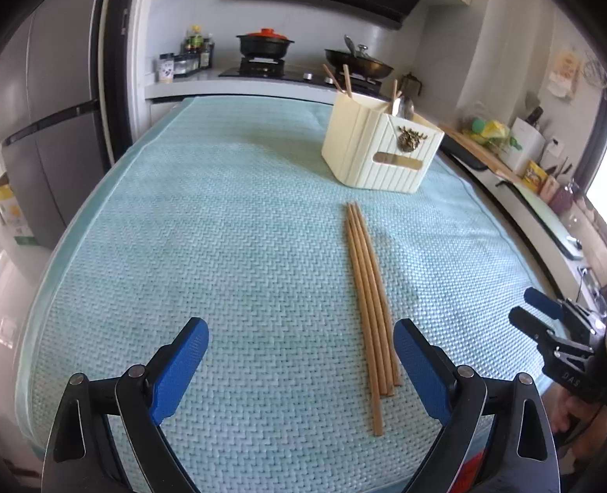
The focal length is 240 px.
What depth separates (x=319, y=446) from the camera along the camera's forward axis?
0.119 meters

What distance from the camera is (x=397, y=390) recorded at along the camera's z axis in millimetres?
155

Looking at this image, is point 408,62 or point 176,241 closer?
point 176,241

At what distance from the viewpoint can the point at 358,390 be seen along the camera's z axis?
0.153 m

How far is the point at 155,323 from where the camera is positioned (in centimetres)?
15.8

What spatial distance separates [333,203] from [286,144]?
18.6 centimetres

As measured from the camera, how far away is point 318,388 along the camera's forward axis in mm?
151

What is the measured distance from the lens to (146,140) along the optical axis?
36.9 centimetres

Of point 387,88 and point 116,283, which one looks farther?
point 387,88

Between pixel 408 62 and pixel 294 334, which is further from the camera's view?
pixel 408 62

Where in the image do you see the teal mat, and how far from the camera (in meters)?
(223, 229), 0.245 meters

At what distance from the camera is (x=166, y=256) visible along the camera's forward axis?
0.204 meters

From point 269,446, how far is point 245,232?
199mm

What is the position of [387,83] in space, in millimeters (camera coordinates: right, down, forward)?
(501, -971, 1135)

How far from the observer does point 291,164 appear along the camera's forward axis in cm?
36.9

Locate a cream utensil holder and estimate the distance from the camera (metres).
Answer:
[380, 151], 0.312 metres

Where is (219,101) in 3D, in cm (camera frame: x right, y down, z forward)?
(-24.8, -43.5, 59.4)

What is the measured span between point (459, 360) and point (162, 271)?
295 millimetres

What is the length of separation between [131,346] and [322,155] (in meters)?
0.398
